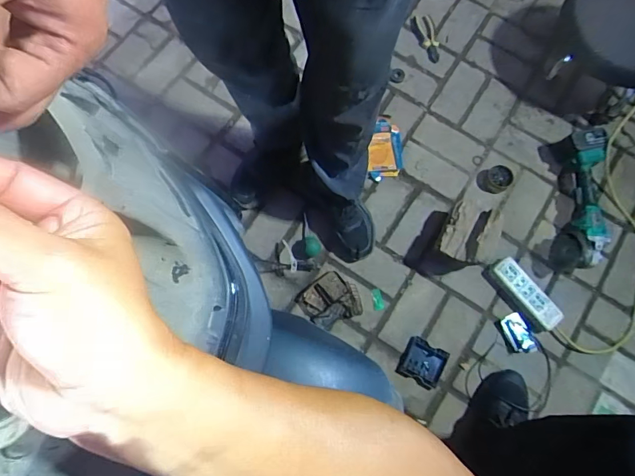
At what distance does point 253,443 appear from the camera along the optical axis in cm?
22.0

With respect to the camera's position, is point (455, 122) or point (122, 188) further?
point (455, 122)

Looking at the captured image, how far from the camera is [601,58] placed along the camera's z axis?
100.7 centimetres

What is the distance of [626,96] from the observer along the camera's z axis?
42.95 inches

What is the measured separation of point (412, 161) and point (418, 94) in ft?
0.636

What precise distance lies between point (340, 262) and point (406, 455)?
76.5 cm

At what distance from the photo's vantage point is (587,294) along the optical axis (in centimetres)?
102.5

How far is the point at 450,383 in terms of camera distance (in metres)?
0.973

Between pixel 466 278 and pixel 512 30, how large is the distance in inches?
28.67

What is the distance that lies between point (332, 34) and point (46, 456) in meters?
0.535

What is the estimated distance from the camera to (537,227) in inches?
42.43

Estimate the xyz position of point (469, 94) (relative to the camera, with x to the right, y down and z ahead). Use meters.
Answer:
(0.415, -0.391, 1.164)

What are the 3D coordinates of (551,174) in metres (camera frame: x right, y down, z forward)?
(0.626, -0.169, 1.143)

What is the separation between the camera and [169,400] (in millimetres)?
195

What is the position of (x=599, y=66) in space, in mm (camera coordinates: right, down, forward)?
(679, -413, 1028)

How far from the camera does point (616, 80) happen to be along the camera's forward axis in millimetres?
1028

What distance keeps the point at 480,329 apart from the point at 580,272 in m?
0.407

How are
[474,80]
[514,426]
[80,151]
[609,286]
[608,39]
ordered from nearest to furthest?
[80,151], [514,426], [608,39], [609,286], [474,80]

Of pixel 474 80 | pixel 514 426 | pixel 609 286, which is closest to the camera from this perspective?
pixel 514 426

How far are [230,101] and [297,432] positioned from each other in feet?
3.308

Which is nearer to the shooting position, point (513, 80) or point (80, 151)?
point (80, 151)

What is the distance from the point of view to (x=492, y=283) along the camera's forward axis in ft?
3.337
